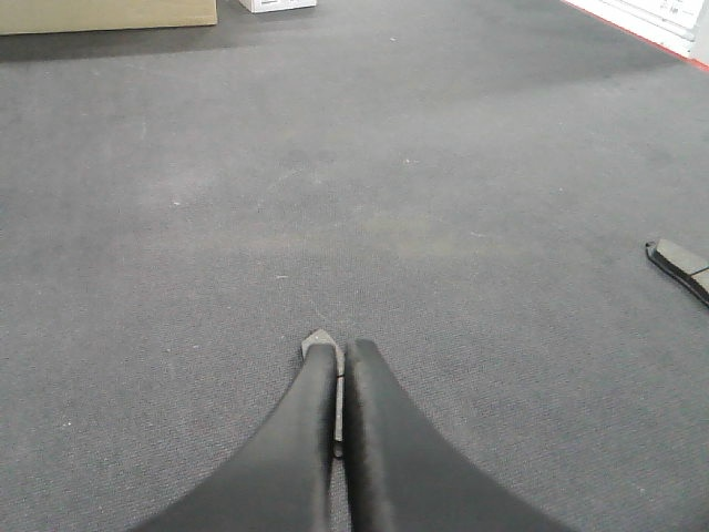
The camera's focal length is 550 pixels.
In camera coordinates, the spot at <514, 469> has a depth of 366 millimetres.
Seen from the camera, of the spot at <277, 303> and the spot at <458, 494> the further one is the spot at <277, 303>.
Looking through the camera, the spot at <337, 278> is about 498 millimetres away.
